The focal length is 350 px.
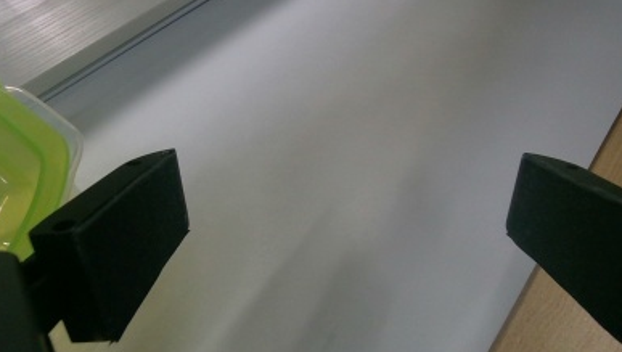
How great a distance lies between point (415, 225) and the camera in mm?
145

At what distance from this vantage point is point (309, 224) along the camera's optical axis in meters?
0.149

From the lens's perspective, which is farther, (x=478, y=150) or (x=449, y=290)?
(x=478, y=150)

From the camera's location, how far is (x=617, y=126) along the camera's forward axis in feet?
0.539

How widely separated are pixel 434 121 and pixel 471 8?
98 millimetres

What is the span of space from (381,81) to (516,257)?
10.9cm

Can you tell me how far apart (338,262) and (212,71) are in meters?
0.135

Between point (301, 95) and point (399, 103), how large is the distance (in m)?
0.052

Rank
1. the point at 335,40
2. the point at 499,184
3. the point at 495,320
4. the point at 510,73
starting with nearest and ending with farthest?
the point at 495,320 < the point at 499,184 < the point at 510,73 < the point at 335,40

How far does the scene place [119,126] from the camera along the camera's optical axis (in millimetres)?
188

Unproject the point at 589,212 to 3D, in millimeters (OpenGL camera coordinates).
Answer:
(55, -7, -67)

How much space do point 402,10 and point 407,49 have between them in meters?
0.037

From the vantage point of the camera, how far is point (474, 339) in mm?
120

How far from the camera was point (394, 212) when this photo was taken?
0.149 meters

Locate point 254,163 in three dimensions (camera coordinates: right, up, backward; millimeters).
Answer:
(-27, 6, -168)

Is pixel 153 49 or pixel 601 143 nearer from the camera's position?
pixel 601 143

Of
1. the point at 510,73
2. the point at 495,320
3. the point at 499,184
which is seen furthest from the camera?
the point at 510,73

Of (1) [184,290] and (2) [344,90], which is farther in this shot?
(2) [344,90]

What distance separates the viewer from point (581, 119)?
16.7cm

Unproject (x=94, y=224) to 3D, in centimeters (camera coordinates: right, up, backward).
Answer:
(-3.9, -0.9, -6.4)

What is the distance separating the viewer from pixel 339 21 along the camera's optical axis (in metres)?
0.220

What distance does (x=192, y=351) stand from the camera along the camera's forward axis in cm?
12.6
